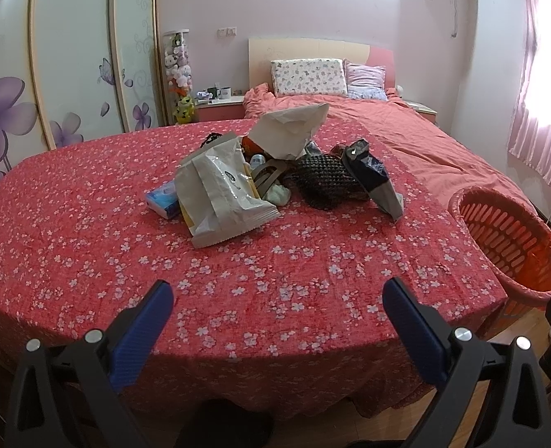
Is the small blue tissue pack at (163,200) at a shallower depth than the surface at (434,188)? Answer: Yes.
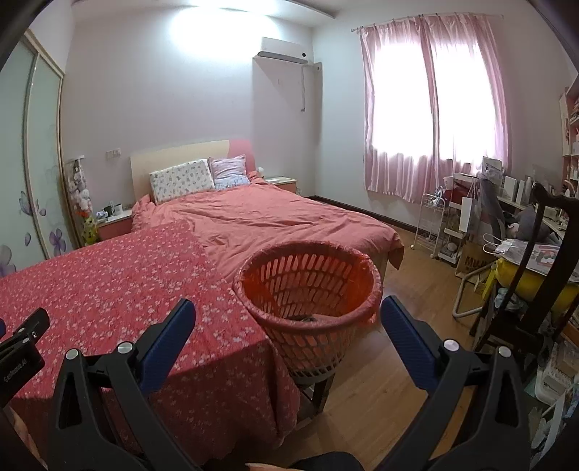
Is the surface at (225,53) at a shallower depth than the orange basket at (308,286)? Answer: No.
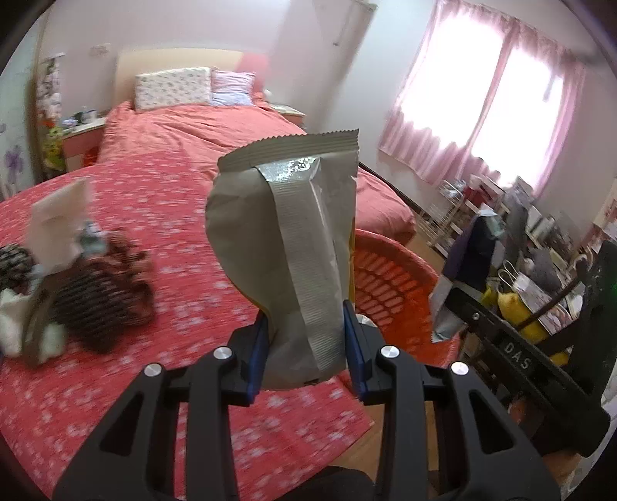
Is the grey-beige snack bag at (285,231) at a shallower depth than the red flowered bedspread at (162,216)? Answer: Yes.
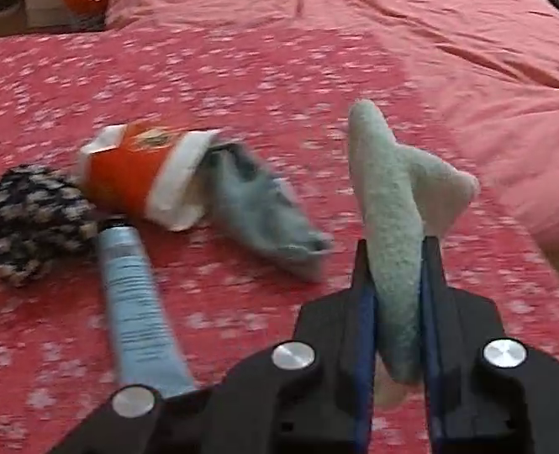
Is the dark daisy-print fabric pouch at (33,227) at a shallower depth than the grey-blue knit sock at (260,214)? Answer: Yes.
